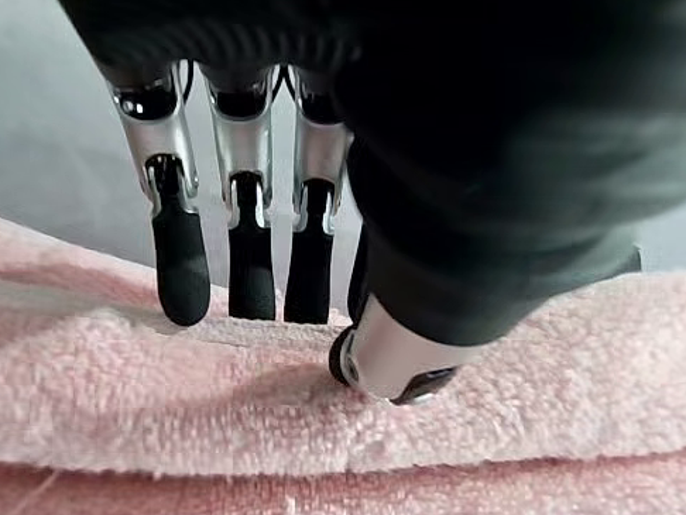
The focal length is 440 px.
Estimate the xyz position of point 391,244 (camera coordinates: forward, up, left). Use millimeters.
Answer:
(70, 2, -7)

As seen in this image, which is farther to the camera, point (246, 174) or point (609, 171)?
point (246, 174)

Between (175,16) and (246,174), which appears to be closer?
(175,16)

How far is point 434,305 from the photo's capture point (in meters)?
0.07

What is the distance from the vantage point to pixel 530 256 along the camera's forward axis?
0.06 meters

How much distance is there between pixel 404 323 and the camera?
3.29 inches

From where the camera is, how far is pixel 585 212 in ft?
0.20

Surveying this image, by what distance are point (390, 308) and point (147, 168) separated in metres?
0.10

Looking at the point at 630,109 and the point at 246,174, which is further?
the point at 246,174

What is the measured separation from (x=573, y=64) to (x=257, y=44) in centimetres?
4.0

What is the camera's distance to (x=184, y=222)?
0.471 ft

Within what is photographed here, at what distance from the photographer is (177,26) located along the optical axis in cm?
6.4

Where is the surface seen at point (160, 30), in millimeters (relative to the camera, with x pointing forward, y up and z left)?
(66, 33, 27)

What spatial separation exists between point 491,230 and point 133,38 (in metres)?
0.06

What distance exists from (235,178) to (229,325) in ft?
0.18

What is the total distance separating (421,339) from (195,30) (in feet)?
0.21

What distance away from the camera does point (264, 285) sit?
144 millimetres

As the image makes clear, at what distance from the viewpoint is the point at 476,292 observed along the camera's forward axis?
6.9cm

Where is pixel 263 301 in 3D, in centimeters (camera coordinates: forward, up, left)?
(13.9, -1.4, 2.6)

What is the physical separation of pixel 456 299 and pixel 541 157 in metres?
0.03

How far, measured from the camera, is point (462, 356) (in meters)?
0.09
